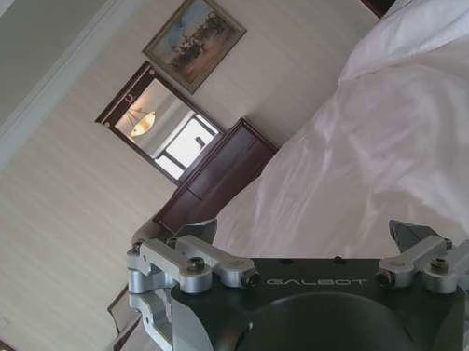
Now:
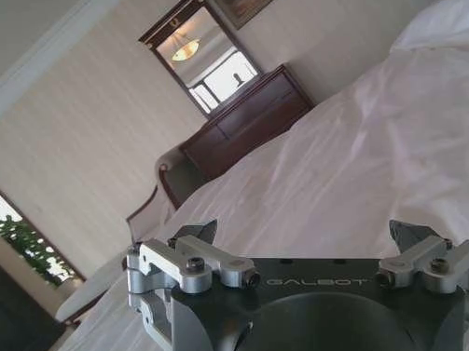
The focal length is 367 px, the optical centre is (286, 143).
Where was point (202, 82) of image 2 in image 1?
[165, 152]
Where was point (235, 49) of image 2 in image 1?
[193, 114]
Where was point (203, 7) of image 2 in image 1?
[155, 79]
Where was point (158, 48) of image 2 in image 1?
[116, 126]
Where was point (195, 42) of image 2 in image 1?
[151, 114]
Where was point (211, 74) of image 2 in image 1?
[172, 143]
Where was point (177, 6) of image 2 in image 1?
[130, 82]
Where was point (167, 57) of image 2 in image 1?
[126, 132]
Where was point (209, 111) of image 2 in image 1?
[177, 177]
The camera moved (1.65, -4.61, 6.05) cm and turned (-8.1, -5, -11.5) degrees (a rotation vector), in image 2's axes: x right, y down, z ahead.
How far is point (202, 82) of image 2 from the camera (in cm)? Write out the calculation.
Match in image 1: (165, 152)
Lens distortion: small
Without the rotation = (165, 152) rotated by (8.1, 5, 11.5) degrees = (204, 80)
Parallax in x = 204 - 202 = 2 px, too small to triangulate
Estimated depth ≈ 346.8 cm
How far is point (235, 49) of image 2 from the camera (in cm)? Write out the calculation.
Match in image 1: (193, 114)
Lens distortion: small
Without the rotation = (193, 114) rotated by (8.1, 5, 11.5) degrees = (237, 47)
Parallax in x = 237 - 235 = 2 px, too small to triangulate
Estimated depth ≈ 338.3 cm
